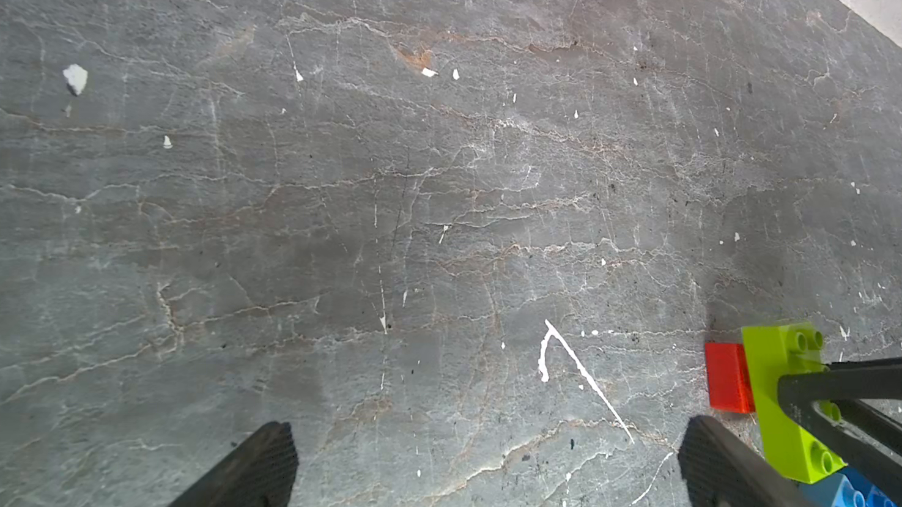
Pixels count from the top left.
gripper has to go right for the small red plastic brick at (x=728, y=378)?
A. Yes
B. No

A

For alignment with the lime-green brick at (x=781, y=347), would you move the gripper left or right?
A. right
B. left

A

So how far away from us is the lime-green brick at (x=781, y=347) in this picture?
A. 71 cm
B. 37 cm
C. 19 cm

C

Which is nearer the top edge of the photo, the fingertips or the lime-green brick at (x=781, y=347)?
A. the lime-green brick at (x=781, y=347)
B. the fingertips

A

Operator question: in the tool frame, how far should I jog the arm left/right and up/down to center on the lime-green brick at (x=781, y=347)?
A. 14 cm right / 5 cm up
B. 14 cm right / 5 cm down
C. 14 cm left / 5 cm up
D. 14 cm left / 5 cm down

B

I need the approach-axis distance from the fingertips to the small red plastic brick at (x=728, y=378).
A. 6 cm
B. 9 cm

B

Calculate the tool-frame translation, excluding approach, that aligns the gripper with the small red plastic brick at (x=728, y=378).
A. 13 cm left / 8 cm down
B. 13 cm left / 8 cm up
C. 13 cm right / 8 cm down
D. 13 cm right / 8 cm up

C

